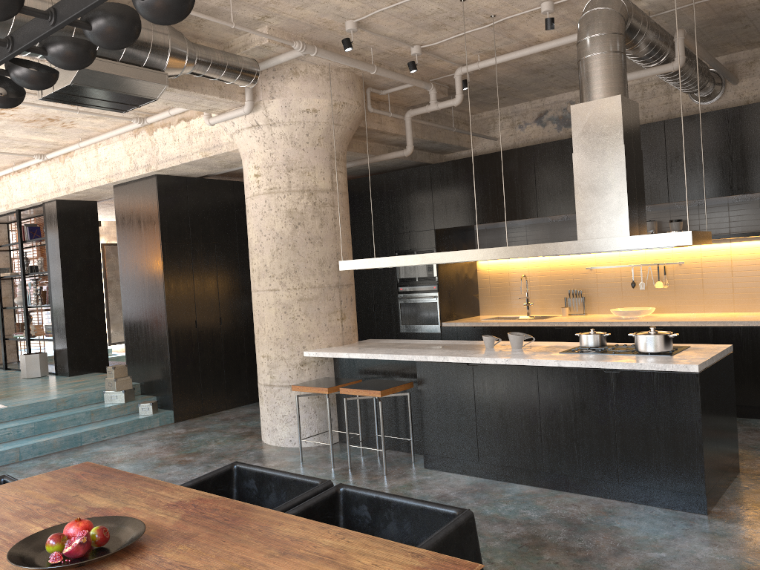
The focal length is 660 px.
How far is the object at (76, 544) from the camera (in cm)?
221.8
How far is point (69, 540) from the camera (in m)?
2.228
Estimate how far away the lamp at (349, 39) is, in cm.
557.4
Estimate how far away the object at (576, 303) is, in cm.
835.9
